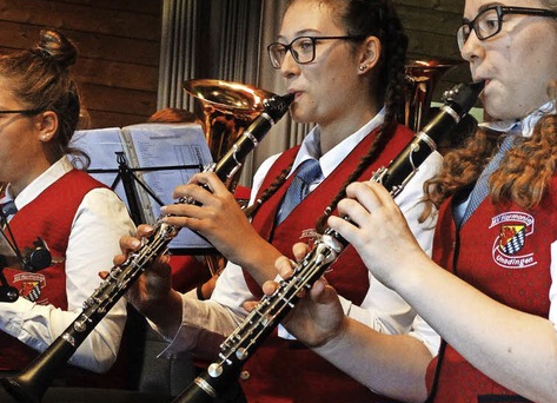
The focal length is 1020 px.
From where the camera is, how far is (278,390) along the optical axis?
6.93 feet

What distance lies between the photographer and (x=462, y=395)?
150 cm

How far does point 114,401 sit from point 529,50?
3.98ft

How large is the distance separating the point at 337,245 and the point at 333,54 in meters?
0.84

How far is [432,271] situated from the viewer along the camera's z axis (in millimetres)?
1377

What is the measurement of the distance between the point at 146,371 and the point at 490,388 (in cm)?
135

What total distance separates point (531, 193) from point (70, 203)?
1407 millimetres

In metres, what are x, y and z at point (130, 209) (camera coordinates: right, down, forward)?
(-0.40, 0.02, 2.73)

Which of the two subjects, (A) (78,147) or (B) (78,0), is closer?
(A) (78,147)

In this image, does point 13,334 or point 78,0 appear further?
point 78,0

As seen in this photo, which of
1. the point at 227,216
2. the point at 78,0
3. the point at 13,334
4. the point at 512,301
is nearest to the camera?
the point at 512,301

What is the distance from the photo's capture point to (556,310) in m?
1.33

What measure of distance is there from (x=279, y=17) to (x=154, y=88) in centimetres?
134

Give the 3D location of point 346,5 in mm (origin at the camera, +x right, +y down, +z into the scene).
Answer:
(157, -450, 2346)

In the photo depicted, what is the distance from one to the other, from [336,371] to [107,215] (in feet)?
2.51

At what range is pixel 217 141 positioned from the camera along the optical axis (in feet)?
11.1

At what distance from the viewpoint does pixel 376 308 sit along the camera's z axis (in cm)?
202

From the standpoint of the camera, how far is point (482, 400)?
57.5 inches

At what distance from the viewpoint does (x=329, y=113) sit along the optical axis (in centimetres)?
233

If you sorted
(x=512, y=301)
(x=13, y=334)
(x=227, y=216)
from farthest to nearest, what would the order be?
(x=13, y=334)
(x=227, y=216)
(x=512, y=301)

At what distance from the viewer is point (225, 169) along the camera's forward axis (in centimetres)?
218

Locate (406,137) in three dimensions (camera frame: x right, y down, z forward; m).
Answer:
(0.29, -0.14, 2.29)

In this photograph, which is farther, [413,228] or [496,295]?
[413,228]
